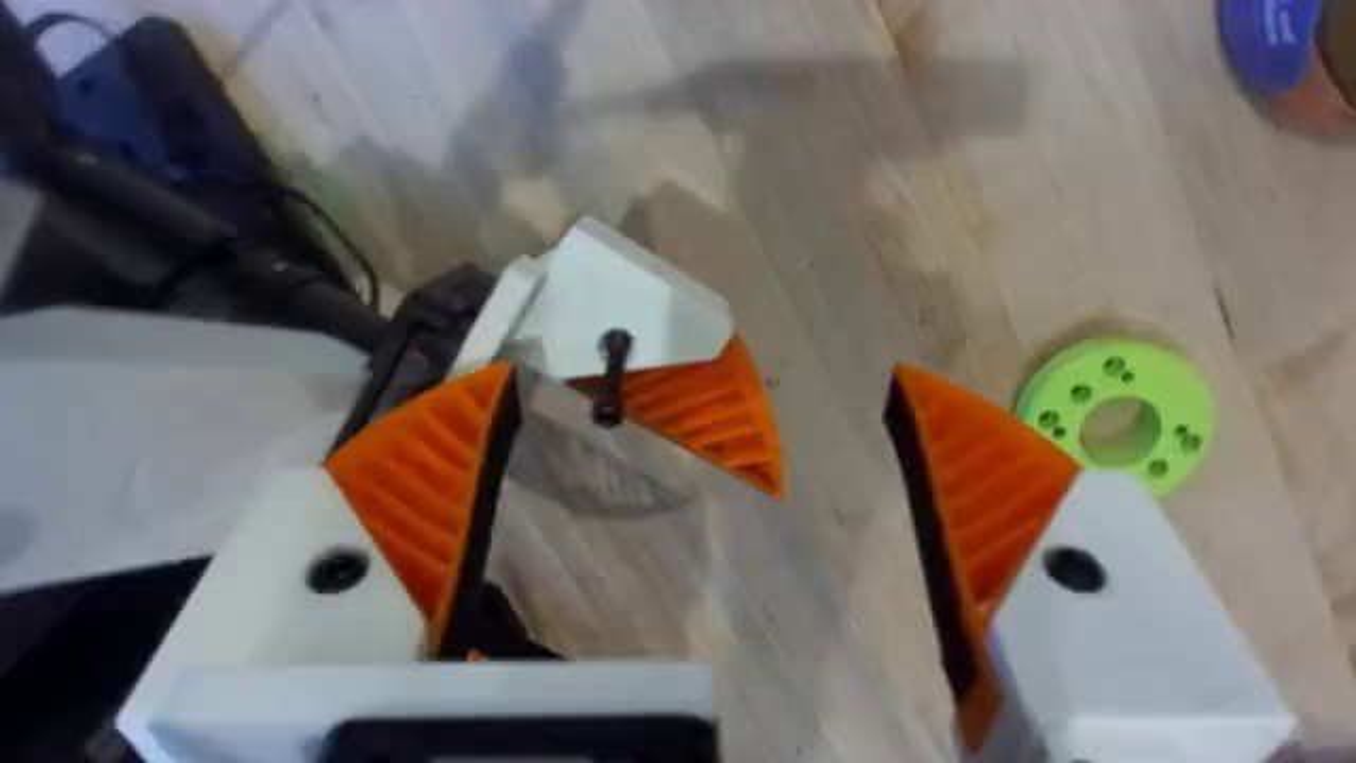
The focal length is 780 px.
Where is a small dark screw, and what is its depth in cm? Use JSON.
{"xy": [615, 346], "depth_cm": 20.8}
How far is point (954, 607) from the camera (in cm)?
11.9
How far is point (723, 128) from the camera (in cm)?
36.1
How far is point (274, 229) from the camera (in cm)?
37.2
